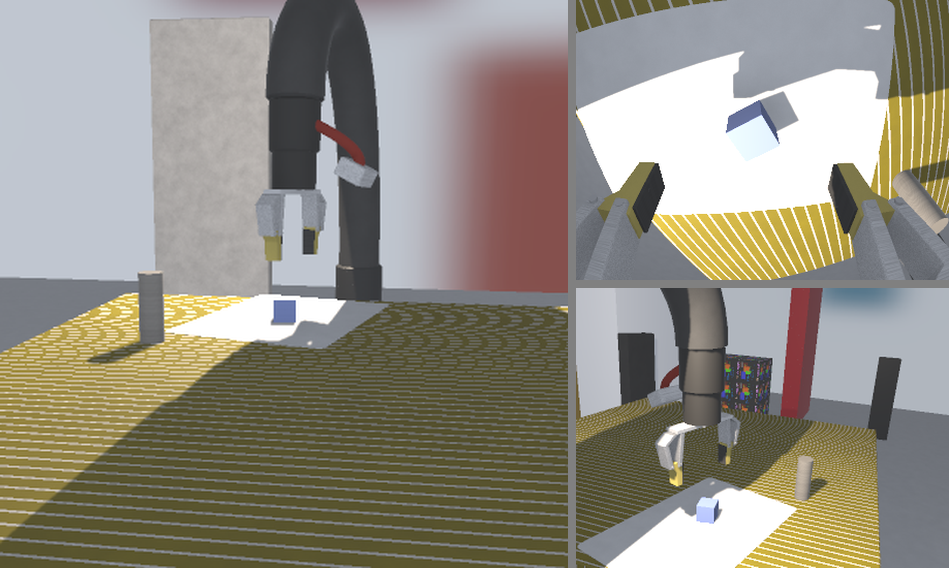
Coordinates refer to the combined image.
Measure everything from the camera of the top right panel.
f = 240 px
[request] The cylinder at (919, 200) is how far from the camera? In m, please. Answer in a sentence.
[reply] The cylinder at (919, 200) appears at a camera distance of 0.211 m.
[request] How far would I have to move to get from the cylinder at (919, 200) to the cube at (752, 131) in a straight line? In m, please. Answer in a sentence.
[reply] The estimated distance from the cube at (752, 131) to the cylinder at (919, 200) is 0.190 m.
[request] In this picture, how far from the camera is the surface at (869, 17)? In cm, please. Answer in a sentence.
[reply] The surface at (869, 17) lies at roughly 16.4 cm from the camera.
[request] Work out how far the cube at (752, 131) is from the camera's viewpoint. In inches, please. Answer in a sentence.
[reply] The cube at (752, 131) lies at roughly 7.0 in from the camera.
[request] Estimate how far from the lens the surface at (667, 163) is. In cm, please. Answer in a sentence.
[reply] The surface at (667, 163) is at a depth of 22.4 cm.
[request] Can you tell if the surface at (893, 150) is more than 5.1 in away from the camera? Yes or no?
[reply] Yes.
